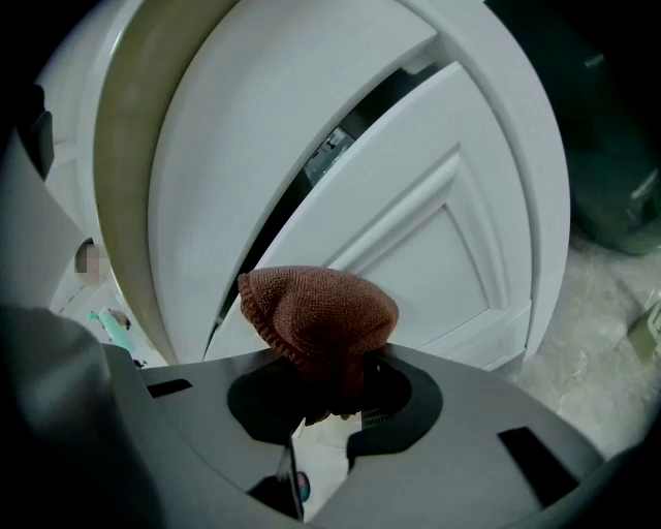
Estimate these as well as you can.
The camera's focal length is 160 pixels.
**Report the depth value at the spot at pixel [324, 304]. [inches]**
Approximately 3.2 in

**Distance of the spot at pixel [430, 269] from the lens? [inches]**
Approximately 3.7 in

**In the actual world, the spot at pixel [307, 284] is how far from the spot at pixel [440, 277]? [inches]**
Approximately 3.5 in

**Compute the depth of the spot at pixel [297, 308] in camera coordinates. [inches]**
Approximately 3.2 in

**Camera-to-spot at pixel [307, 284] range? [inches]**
Approximately 3.4 in

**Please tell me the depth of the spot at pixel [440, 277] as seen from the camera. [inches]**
Approximately 3.8 in

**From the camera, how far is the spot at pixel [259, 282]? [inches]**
Approximately 3.3 in

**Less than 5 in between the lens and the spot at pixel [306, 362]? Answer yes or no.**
Yes

